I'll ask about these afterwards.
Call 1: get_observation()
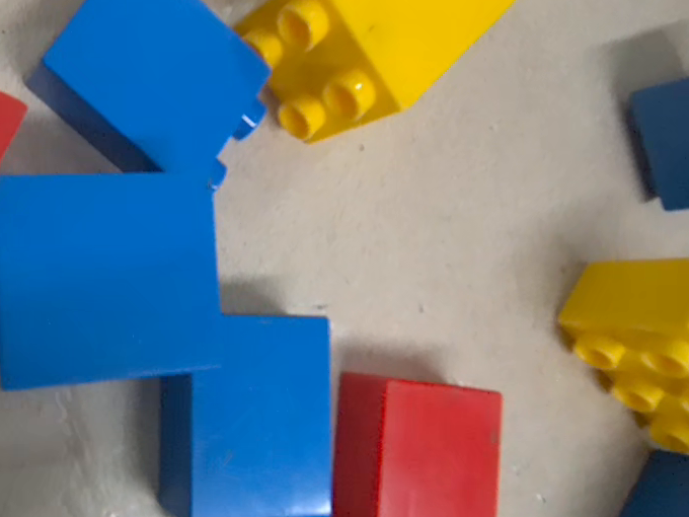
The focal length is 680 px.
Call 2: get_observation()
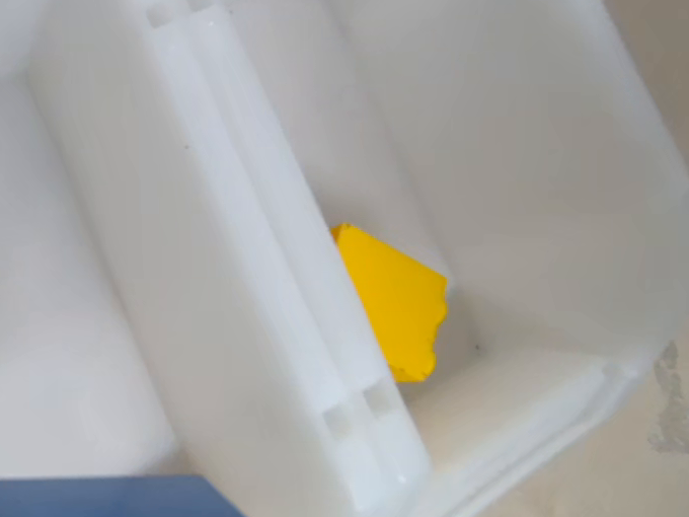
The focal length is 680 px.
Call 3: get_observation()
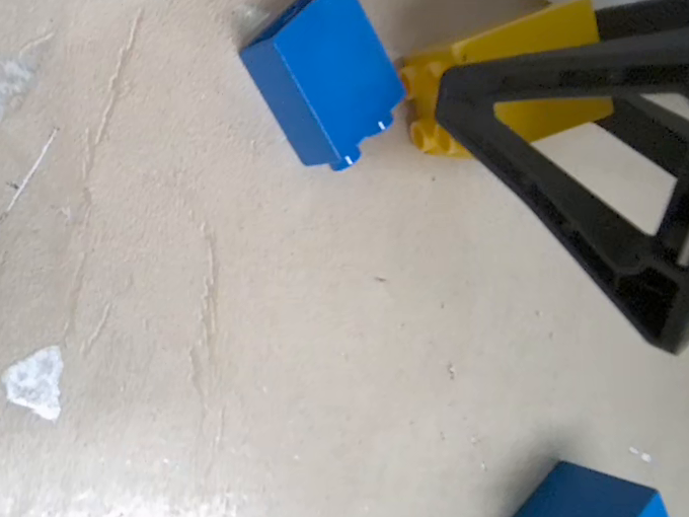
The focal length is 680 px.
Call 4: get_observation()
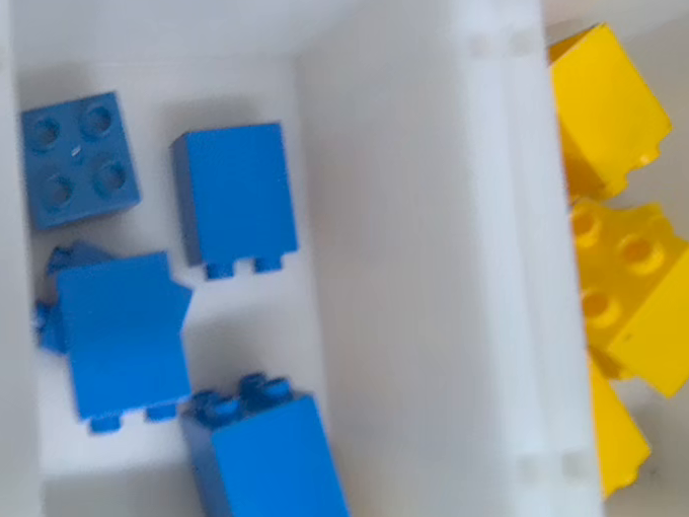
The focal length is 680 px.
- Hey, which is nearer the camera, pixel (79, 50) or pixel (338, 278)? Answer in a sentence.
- Pixel (79, 50) is closer to the camera.
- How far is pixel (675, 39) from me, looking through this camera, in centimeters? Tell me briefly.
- 27.8 cm or so.
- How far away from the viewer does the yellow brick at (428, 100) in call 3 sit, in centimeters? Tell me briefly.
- 22.1 cm, roughly.
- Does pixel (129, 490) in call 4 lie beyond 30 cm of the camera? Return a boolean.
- False
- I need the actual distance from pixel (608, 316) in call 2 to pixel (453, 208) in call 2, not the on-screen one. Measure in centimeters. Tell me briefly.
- Around 5.6 cm.
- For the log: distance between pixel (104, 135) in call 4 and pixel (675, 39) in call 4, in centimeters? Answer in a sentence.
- It comes to 19.5 cm.
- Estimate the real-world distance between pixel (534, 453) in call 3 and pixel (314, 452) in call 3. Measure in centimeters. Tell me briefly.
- Best guess: 10.0 cm.
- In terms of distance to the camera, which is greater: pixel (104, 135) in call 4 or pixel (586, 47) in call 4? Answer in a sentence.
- Pixel (586, 47) in call 4 sits farther back.
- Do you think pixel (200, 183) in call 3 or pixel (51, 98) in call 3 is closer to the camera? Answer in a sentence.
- Pixel (51, 98) in call 3 is closest.
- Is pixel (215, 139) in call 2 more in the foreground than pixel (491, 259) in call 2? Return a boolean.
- True
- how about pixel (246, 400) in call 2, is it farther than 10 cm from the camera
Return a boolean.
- True
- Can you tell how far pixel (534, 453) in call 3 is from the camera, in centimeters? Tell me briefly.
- 28.8 cm from the camera.
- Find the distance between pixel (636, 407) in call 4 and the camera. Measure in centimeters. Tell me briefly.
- Roughly 28.8 cm.
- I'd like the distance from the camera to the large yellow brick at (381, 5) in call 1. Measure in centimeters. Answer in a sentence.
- It's roughly 14.2 cm from the lens.
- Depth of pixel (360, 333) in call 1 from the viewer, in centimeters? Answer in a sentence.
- I'd say 17.5 cm.
